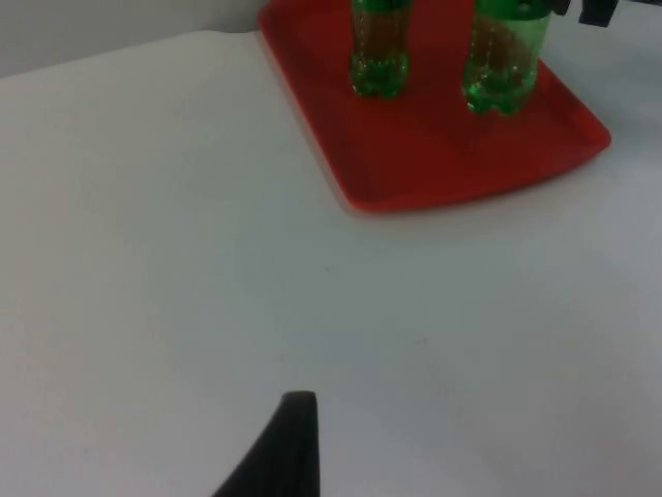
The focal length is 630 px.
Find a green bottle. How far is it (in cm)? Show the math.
Position in the image: (509, 28)
Endpoints: (470, 50), (537, 61)
Size in the image = √((537 − 470)² + (61 − 50)²) = 68 px
Physical size ≈ 5.8 cm
Distance = focal length × physical size / size in the image = 630 × 5.8 / 68 = 53.7 cm
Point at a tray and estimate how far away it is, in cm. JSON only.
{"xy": [412, 150], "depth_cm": 59.0}
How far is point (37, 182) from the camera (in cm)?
56.7
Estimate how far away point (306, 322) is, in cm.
47.1
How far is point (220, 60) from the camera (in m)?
0.69
